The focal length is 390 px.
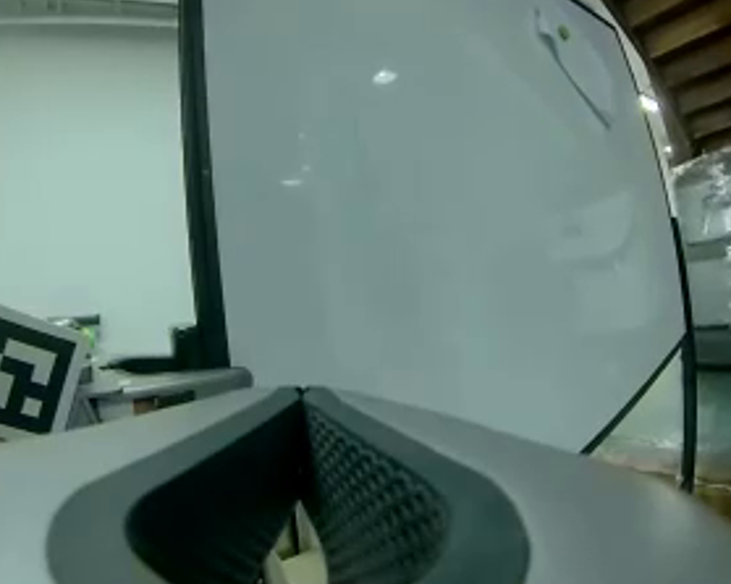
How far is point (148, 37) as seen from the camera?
64.39 inches

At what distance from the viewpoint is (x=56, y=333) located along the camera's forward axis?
0.163 m

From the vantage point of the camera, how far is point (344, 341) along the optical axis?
35.2 cm

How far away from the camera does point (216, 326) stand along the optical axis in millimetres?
284

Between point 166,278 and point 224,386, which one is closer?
point 224,386

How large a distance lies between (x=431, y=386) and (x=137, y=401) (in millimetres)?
280

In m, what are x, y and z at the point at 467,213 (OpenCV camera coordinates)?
(0.119, -0.087, 0.449)

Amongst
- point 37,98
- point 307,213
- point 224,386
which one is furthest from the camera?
point 37,98

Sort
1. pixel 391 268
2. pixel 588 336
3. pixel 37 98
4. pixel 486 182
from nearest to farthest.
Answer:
pixel 391 268
pixel 486 182
pixel 588 336
pixel 37 98

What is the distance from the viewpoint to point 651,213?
825 millimetres

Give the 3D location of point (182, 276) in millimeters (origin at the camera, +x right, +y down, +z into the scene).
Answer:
(-873, -51, 1778)

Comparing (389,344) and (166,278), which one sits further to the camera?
(166,278)

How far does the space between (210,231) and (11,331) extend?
0.161m

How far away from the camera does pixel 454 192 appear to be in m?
0.439

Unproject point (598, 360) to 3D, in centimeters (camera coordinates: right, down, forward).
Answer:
(37.7, 12.1, 62.6)

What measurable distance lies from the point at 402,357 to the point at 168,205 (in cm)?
173.8

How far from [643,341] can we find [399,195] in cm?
66.6

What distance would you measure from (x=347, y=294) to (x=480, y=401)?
214mm

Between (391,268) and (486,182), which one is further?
(486,182)

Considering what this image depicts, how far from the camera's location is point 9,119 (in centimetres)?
129.3

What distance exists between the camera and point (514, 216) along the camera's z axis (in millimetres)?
503

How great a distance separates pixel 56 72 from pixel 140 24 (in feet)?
1.672

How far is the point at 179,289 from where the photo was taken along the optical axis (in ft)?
5.810
